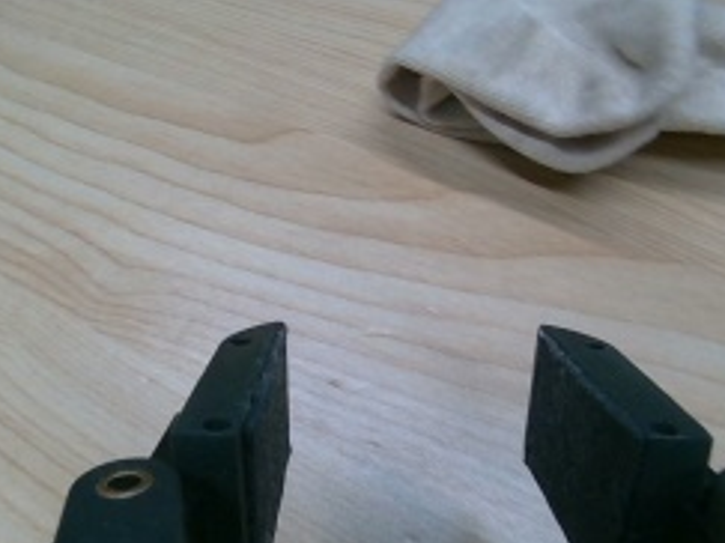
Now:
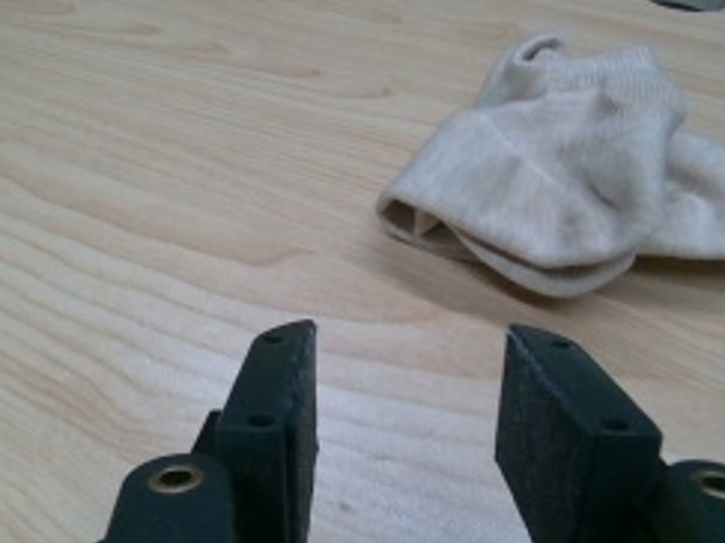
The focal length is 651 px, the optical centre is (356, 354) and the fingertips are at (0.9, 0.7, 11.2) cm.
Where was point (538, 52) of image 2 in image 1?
out of view
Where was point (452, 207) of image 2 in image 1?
[461, 71]
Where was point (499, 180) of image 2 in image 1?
[514, 42]
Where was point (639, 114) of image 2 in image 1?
out of view
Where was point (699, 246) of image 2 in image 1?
out of view
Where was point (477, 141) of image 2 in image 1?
[490, 4]
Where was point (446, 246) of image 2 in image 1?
[453, 123]
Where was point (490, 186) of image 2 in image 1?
[504, 48]
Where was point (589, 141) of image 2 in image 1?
[614, 0]
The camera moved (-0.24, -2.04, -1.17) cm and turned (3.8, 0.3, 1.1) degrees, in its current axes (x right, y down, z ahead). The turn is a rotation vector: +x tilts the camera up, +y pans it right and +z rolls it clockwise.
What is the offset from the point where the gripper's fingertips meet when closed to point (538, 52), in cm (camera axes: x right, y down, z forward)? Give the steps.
Same point in image 1: out of view, so can't triangulate
Estimated depth ≈ 20.9 cm
Right of the camera = (x - centre x) × depth / focal length = (538 - 356) × 20.9 / 651 = 5.8 cm
Down from the camera = (y - centre y) × depth / focal length = (52 - 354) × 20.9 / 651 = -9.7 cm
From the fingertips = (right, down, depth) - fingertips = (5.8, -9.7, 20.9) - (0.9, 0.7, 11.2) = (4.9, -10.4, 9.7) cm
Between the fingers? no
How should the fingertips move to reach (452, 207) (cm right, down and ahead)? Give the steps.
Same point in image 1: (461, 71)
Lens distortion: small
Without the rotation = (461, 71) rotated by (-3.8, -0.3, -1.1) degrees = (450, 119)
Parallax in y = 119 - 207 = -88 px
Pixels from centre = 119 - 354 = -235 px
Depth = (focal length × move down - pixels from centre × move ahead) / parallax = (651 × (-2.04) - (-235) × (-1.17)) / (-88) = (-1328.04 - 274.95) / (-88) = -1602.99 / (-88) = 18.2 cm
Right of the camera = (x - centre x) × depth / focal length = (452 - 356) × 18.2 / 651 = 2.7 cm
Down from the camera = (y - centre y) × depth / focal length = (207 - 354) × 18.2 / 651 = -4.1 cm
From the fingertips = (right, down, depth) - fingertips = (2.7, -4.1, 18.2) - (0.9, 0.7, 11.2) = (1.8, -4.8, 7.0) cm
Between the fingers? no
